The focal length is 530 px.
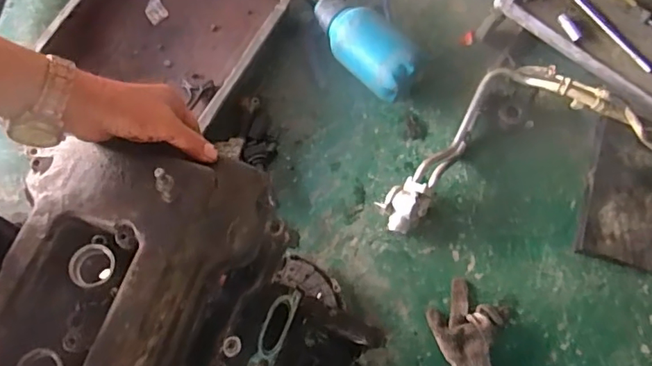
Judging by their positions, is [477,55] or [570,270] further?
[477,55]

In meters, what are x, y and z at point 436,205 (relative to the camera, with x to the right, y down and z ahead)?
(0.229, 0.046, 1.094)

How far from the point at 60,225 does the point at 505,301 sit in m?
0.846

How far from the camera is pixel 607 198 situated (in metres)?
1.039

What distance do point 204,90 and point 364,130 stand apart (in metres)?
0.363

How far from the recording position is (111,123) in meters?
0.422

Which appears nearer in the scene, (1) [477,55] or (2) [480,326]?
(2) [480,326]

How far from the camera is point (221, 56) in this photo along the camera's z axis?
118.2 cm

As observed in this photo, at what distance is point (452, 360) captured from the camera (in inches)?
36.93

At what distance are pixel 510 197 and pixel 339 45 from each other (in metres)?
0.477

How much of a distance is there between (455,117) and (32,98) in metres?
0.915

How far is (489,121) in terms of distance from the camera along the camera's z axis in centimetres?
112.9

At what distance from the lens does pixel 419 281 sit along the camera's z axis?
1045 mm

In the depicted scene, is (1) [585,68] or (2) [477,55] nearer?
(1) [585,68]

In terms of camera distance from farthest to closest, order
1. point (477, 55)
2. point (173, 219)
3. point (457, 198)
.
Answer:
1. point (477, 55)
2. point (457, 198)
3. point (173, 219)

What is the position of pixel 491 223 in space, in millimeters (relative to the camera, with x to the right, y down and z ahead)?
(333, 81, 1061)

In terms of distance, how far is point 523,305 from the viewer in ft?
3.294

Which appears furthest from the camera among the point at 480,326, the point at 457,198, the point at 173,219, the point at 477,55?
the point at 477,55

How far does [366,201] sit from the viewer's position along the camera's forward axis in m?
1.106

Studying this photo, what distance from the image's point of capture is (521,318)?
1.001m

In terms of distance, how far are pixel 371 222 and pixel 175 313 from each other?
687 millimetres

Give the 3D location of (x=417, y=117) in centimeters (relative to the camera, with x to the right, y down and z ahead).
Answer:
(20.0, -14.2, 115.3)

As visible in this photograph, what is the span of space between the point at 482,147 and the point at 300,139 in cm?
38.2
